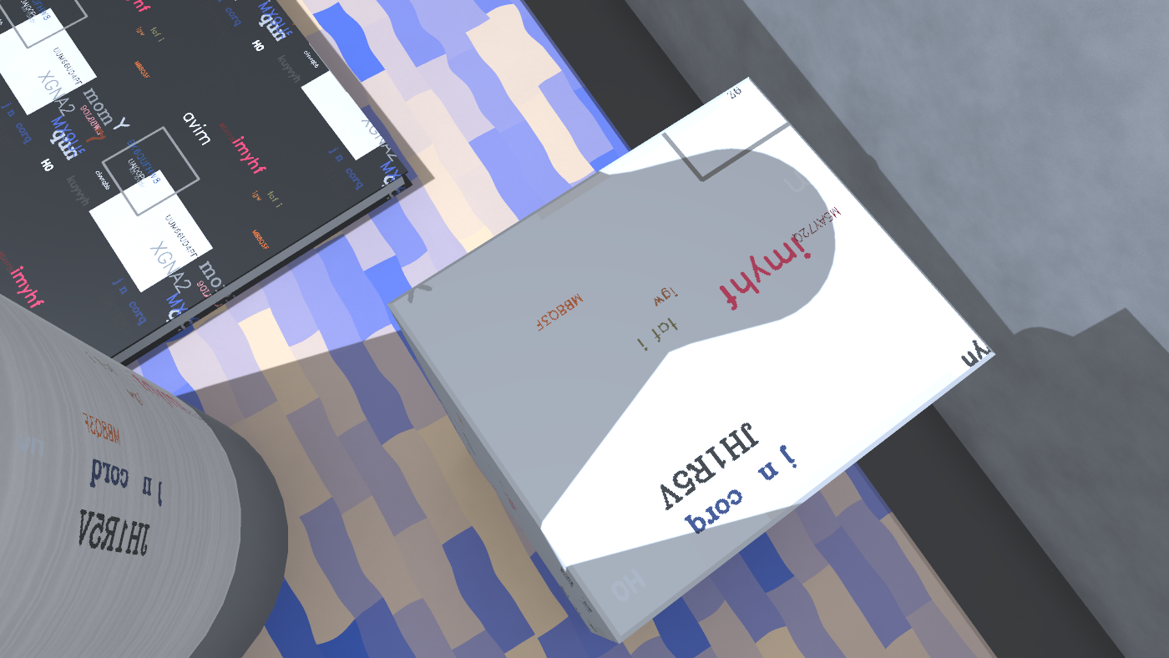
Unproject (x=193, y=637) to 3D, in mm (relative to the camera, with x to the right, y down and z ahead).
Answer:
(-91, 72, 202)

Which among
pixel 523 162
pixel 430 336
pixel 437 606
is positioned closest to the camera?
pixel 430 336

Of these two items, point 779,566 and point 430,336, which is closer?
point 430,336

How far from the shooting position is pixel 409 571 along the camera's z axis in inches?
9.97

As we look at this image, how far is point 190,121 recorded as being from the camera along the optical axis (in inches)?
11.31

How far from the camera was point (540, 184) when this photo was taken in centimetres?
29.4

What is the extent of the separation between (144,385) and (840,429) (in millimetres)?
151

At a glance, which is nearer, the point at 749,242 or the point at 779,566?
the point at 749,242

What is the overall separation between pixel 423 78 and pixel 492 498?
5.86 inches

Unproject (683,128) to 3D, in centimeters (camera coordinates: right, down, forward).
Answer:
(1.8, -3.6, 15.5)

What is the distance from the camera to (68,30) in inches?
11.70

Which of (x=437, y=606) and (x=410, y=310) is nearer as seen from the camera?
(x=410, y=310)

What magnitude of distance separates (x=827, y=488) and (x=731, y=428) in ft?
0.458

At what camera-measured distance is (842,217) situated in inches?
5.92

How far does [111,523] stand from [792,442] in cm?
11.9

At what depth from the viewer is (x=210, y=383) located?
0.269 m

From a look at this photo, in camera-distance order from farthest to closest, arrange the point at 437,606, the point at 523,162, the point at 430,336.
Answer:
the point at 523,162, the point at 437,606, the point at 430,336

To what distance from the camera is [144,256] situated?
0.891 ft

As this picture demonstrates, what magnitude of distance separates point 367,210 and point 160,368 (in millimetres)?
81

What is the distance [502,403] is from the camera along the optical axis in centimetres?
13.8

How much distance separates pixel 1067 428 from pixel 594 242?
717mm

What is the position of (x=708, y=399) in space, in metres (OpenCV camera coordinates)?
(0.020, 0.011, 0.139)

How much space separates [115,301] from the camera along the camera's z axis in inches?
10.50
